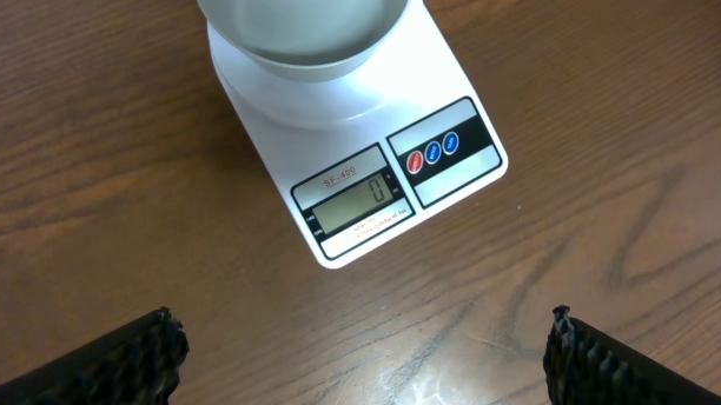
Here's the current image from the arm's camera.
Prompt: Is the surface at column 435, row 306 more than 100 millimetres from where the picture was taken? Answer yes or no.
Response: yes

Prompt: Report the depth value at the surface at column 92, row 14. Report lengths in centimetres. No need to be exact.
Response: 28 centimetres

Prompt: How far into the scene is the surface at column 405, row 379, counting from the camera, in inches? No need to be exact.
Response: 10 inches

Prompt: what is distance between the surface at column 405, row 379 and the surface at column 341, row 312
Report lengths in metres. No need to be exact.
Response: 0.06 metres

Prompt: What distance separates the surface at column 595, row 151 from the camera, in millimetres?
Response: 290 millimetres

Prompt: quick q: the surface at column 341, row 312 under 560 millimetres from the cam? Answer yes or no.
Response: yes

